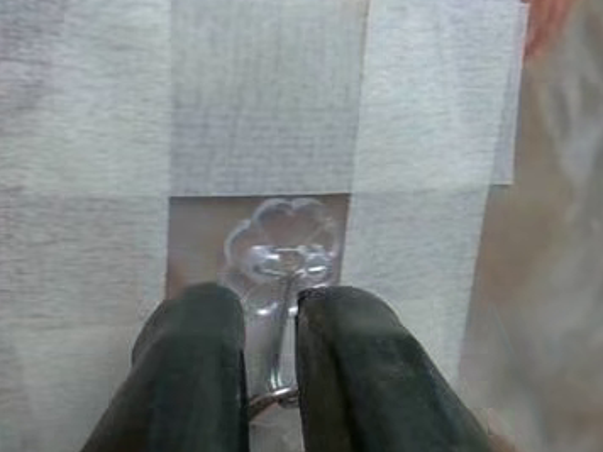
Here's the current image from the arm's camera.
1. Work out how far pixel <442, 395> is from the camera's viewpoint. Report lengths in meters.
0.070 m
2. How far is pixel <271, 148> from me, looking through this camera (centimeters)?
11.6 cm
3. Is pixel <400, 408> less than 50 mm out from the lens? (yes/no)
no
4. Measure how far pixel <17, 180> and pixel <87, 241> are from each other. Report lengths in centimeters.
1.4 cm
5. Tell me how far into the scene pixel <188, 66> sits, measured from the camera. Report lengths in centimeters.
10.6 cm
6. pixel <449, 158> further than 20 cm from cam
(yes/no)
no
